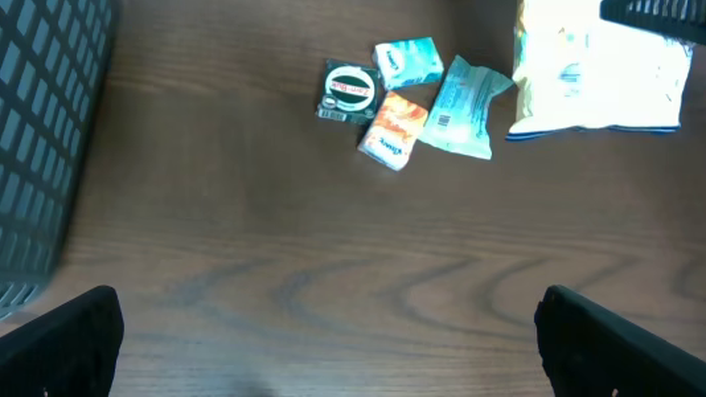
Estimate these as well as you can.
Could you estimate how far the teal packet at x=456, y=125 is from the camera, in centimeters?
Approximately 47.4 cm.
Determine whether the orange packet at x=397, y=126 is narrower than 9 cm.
yes
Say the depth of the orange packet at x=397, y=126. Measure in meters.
0.465 m.
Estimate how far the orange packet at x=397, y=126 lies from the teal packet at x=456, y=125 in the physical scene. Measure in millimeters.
approx 68 mm
